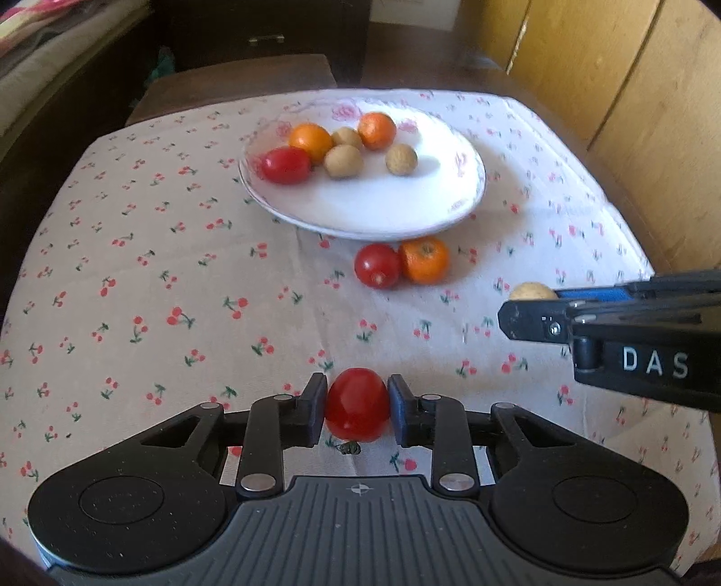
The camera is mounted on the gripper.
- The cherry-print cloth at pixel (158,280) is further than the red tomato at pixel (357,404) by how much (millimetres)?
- roughly 59 millimetres
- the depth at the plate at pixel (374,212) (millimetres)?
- roughly 235 millimetres
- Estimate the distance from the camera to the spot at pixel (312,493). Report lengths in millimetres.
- roughly 57 millimetres
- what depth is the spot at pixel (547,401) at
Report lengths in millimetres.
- roughly 180 millimetres
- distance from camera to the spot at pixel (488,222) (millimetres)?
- roughly 248 millimetres
